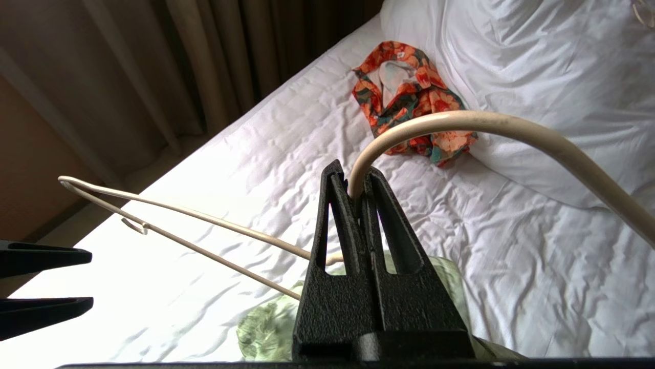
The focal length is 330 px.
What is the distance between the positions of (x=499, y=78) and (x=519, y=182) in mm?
260

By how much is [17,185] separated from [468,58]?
181.4 centimetres

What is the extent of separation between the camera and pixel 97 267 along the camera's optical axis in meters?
0.673

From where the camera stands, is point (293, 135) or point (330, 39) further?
point (330, 39)

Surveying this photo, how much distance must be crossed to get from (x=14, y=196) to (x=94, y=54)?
2.323 ft

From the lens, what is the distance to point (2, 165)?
132.5 centimetres

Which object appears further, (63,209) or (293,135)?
(63,209)

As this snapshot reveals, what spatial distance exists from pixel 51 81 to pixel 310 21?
4.025 ft

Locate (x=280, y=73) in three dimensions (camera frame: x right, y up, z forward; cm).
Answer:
(-26.3, 60.6, 177.2)

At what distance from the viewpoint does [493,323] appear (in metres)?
0.627

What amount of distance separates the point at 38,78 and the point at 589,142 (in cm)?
179.0

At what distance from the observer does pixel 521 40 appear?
2.361 feet

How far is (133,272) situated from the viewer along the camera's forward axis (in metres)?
0.669

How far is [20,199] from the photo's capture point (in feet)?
4.698

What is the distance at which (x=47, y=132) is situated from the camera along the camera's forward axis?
140.3 cm

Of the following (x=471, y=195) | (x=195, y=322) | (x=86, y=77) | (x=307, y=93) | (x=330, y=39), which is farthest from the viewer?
(x=330, y=39)

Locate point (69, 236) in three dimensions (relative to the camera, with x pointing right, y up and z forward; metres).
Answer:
(-1.282, -0.249, 1.603)

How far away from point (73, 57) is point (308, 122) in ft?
3.572

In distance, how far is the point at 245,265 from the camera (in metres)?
0.689

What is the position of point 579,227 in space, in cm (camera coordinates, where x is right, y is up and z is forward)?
(57.4, -9.6, 74.9)

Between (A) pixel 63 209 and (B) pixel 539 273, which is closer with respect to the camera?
(B) pixel 539 273

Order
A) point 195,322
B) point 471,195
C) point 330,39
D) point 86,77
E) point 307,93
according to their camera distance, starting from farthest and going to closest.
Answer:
1. point 330,39
2. point 86,77
3. point 307,93
4. point 471,195
5. point 195,322

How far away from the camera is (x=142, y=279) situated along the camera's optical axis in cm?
66.3
